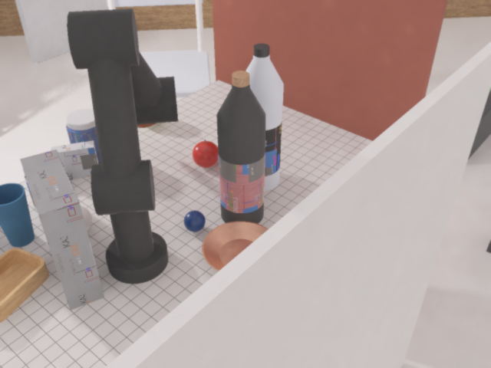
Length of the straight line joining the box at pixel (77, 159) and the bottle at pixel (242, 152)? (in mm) 417
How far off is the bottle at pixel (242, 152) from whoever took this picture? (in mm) 916
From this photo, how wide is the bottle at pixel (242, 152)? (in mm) 84
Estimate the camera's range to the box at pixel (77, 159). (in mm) 1128
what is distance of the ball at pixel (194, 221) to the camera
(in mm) 992
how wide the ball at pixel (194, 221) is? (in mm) 41
